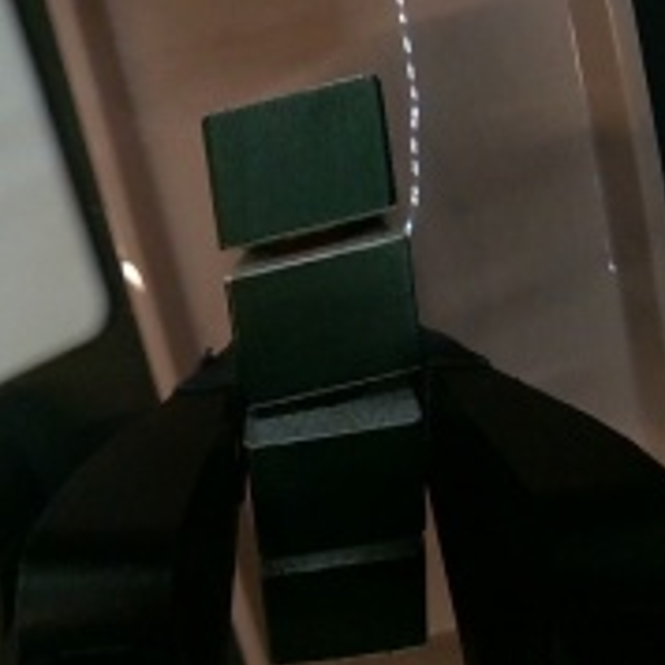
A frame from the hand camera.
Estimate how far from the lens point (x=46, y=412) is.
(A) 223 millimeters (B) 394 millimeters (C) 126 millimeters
A
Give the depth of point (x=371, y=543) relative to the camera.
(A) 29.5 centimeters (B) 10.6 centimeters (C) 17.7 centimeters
B
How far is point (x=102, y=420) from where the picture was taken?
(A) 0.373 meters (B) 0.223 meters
B
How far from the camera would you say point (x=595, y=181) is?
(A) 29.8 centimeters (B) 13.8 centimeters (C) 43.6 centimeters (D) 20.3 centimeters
D
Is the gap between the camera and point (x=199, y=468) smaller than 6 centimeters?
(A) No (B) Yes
A
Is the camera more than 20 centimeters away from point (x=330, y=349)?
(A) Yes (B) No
B
